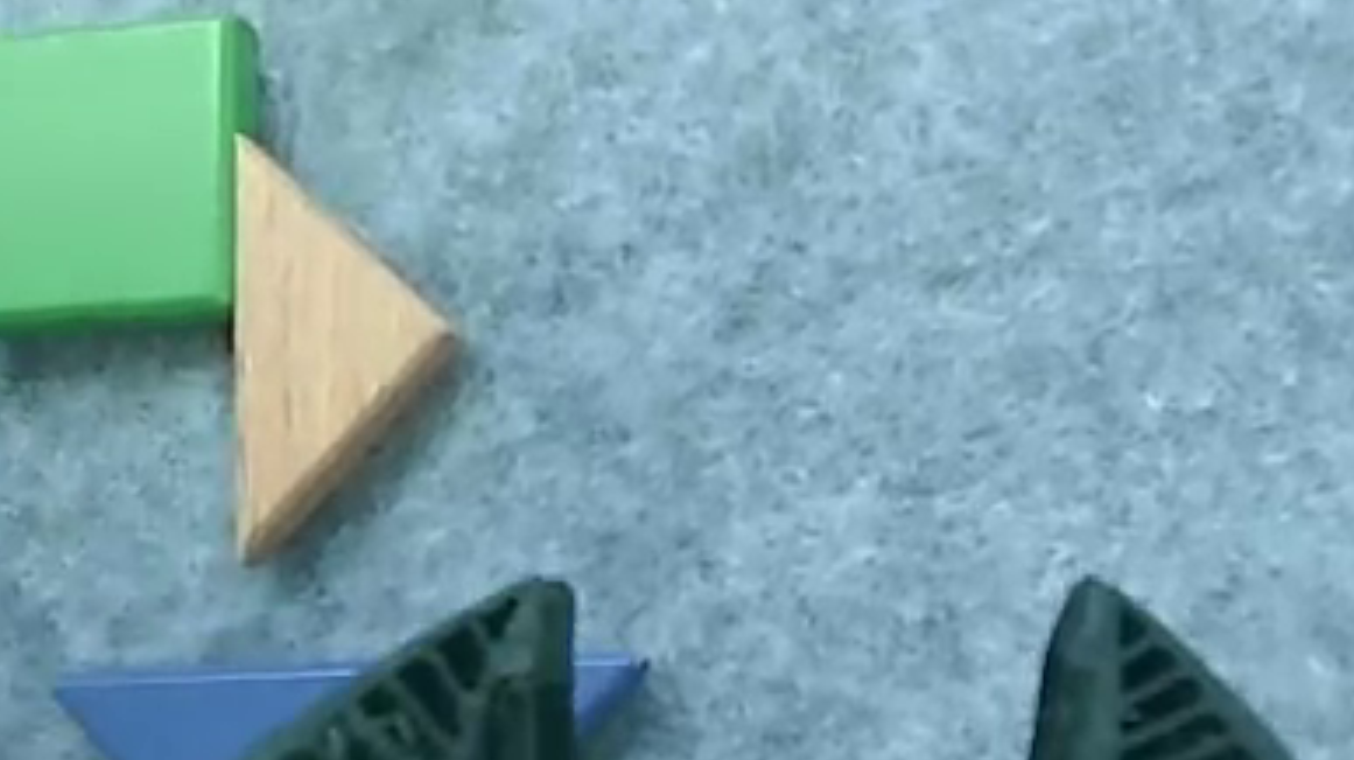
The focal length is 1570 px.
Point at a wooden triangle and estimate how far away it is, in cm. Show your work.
Pixel: (320, 348)
Opposite edges: (236, 348), (456, 348)
Span in pixels = 456 − 236 = 220 px
Actual span ≈ 2.5 cm
Depth = focal length × actual span ÷ span in pixels = 1570 × 2.5 ÷ 220 = 17.8 cm
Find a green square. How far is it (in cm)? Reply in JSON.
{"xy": [99, 173], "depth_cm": 18.2}
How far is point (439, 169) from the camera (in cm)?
18.5
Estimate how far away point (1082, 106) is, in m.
0.174
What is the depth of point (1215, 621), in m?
0.164
